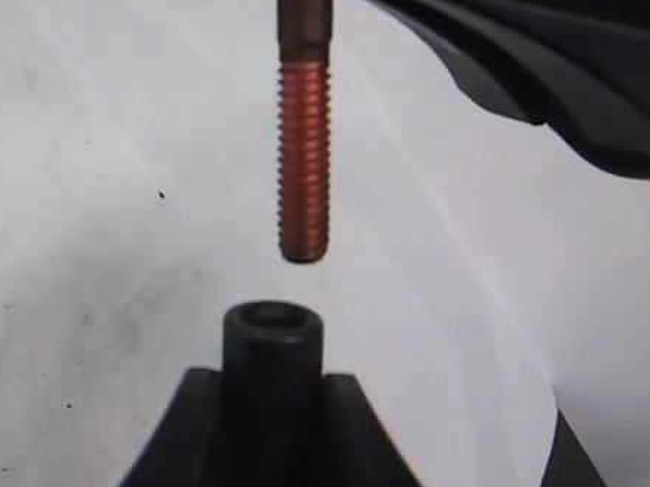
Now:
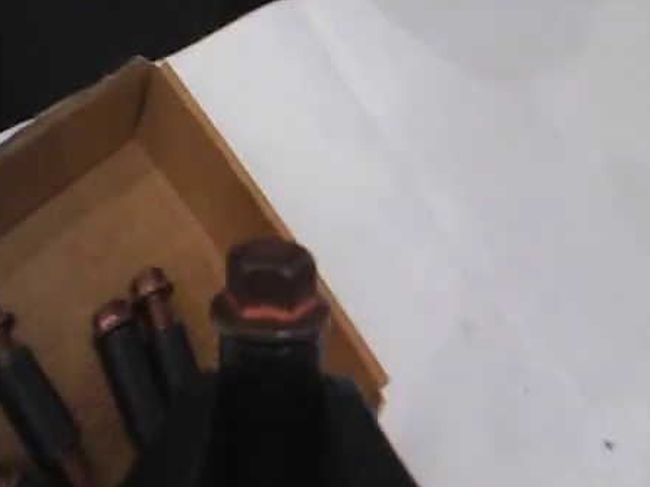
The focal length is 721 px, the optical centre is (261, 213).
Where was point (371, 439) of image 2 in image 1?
on the gripper
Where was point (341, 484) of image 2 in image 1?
on the gripper
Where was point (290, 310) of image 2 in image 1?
moved
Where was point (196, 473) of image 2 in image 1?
on the gripper
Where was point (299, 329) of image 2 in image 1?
moved
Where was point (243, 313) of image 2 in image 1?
moved
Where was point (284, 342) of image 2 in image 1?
moved
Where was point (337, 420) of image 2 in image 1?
on the gripper
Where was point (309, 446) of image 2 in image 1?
on the gripper
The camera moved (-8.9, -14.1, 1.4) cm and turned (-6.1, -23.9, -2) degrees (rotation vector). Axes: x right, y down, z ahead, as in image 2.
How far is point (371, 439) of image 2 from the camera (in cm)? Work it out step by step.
Same point in image 1: it moves with the camera, so can't triangulate
Estimated depth ≈ 9.6 cm
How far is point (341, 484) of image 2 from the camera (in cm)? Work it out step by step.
Same point in image 1: it moves with the camera, so can't triangulate
Estimated depth ≈ 9.1 cm
